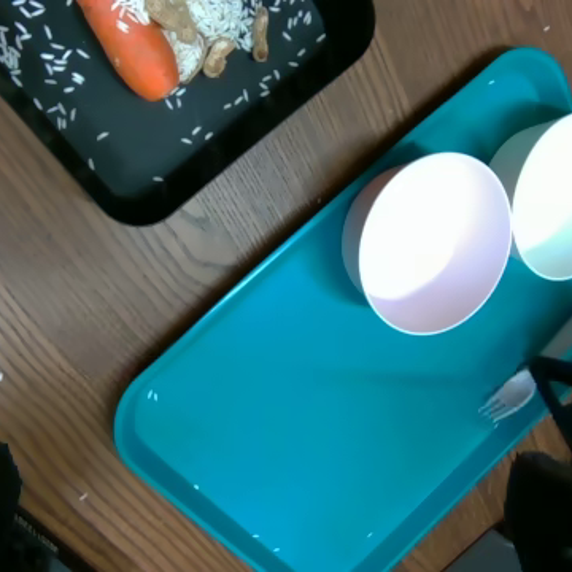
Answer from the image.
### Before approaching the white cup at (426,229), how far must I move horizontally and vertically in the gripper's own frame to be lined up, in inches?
4.6 inches right and 2.1 inches down

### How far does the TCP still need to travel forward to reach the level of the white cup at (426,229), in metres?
~0.278 metres

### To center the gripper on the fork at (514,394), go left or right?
Right

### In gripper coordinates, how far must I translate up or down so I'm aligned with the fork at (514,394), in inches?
8.6 inches down

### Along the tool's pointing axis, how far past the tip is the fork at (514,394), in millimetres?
~303 millimetres

